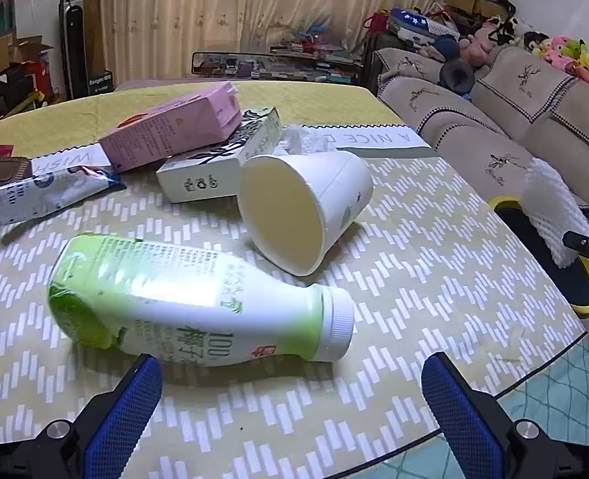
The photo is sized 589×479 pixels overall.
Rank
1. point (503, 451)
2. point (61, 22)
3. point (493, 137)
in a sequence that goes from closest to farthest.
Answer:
point (503, 451)
point (493, 137)
point (61, 22)

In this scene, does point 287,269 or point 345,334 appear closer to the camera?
point 345,334

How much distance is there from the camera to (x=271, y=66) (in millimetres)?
2313

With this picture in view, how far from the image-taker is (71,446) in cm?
5.7

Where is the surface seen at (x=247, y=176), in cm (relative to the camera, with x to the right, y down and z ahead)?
(-3.0, -4.0, 21.2)

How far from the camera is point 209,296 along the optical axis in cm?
14.2

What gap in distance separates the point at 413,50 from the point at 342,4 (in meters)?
0.84

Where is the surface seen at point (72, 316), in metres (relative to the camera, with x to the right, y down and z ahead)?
(-0.103, 0.034, 0.129)

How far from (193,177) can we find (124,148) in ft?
0.27

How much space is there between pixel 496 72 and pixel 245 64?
5.815 ft

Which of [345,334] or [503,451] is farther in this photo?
[345,334]

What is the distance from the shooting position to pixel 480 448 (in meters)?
0.06

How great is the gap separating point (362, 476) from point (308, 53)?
2701 mm

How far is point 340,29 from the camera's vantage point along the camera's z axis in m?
2.47

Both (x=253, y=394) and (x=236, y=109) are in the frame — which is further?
(x=236, y=109)

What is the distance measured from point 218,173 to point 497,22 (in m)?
2.65

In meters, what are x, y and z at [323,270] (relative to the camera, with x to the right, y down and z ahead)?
(0.020, 0.021, 0.232)

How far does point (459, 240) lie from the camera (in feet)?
0.94

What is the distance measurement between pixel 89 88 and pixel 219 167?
2.54 metres

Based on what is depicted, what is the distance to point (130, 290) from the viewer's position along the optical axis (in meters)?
0.13

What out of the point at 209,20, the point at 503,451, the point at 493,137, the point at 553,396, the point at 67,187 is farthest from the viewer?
the point at 209,20

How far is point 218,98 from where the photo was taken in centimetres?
23.8

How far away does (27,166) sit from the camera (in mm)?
235
